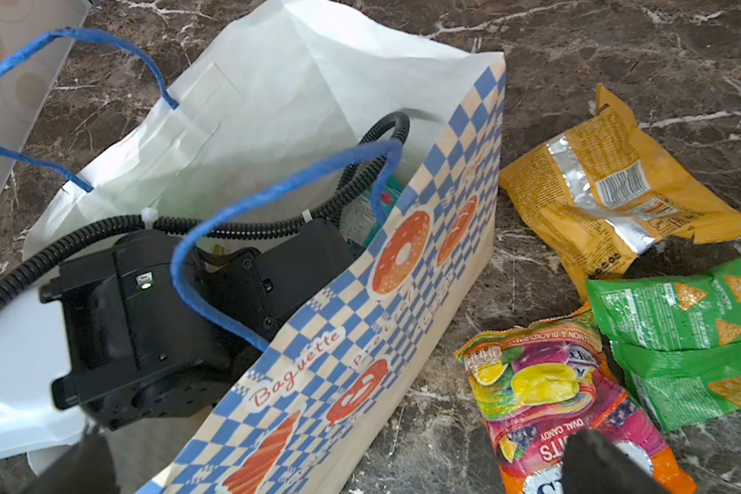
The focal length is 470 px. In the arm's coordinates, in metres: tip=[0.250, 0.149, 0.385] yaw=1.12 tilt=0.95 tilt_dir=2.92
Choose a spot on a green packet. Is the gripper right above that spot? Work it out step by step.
Green packet: pixel (698, 343)
Going straight down, the gripper lands at: (461, 434)
Error right in the image ≈ 0.183 m
Error up in the image ≈ 0.056 m
Image right, in the arm's axes = (cos(yaw), sin(yaw)) = (cos(1.12), sin(1.12)) = (0.436, 0.900)
Image up, in the arm's axes = (-sin(yaw), cos(yaw)) = (-0.900, 0.436)
Move = error right × image right + error up × image up = 0.183 × (0.436, 0.900) + 0.056 × (-0.900, 0.436) = (0.029, 0.189) m
New position = tip + move = (0.250, 0.149) + (0.029, 0.189) = (0.279, 0.338) m
Length of the move = √(0.029² + 0.189²) = 0.191 m
Lined up (within 0.02 m)? 0.191 ≥ 0.02, so no
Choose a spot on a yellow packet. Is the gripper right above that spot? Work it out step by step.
Yellow packet: pixel (612, 184)
Going straight down, the gripper lands at: (461, 434)
Error right in the image ≈ 0.156 m
Error up in the image ≈ 0.185 m
Image right, in the arm's axes = (cos(yaw), sin(yaw)) = (cos(1.12), sin(1.12)) = (0.436, 0.900)
Image up, in the arm's axes = (-sin(yaw), cos(yaw)) = (-0.900, 0.436)
Move = error right × image right + error up × image up = 0.156 × (0.436, 0.900) + 0.185 × (-0.900, 0.436) = (-0.098, 0.221) m
New position = tip + move = (0.250, 0.149) + (-0.098, 0.221) = (0.152, 0.370) m
Length of the move = √((-0.098)² + 0.221²) = 0.242 m
Lined up (within 0.02 m)? 0.242 ≥ 0.02, so no
